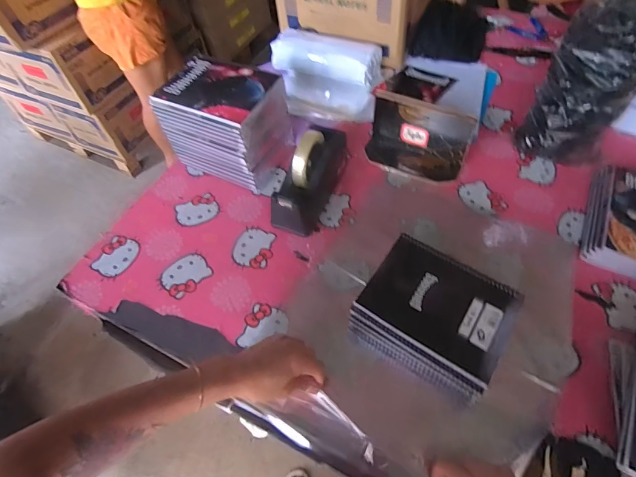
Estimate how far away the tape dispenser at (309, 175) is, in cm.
71.0
